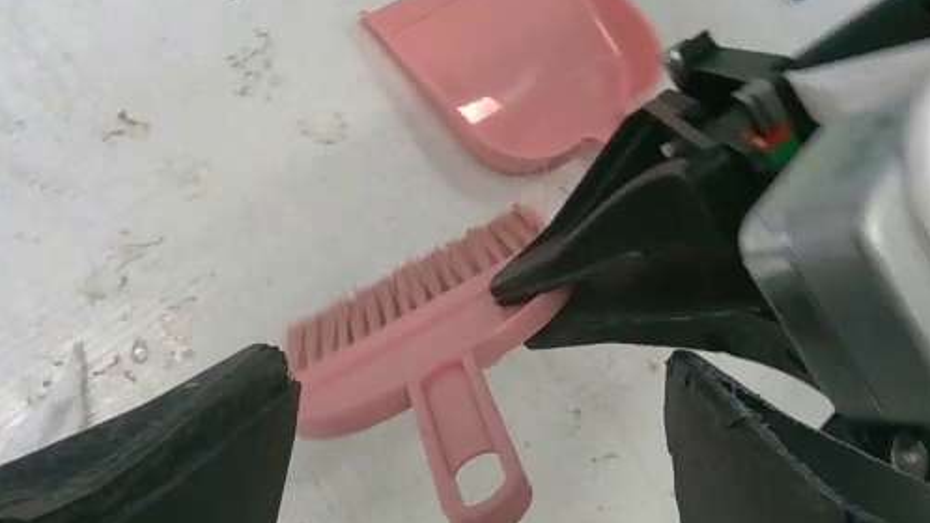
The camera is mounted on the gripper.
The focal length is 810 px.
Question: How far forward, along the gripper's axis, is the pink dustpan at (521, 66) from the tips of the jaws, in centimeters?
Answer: 30.5cm

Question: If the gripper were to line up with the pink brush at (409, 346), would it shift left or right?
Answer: left

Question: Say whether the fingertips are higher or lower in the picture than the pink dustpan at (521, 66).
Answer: lower

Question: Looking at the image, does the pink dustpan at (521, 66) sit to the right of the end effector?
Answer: yes

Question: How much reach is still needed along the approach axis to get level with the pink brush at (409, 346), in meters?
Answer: 0.068m

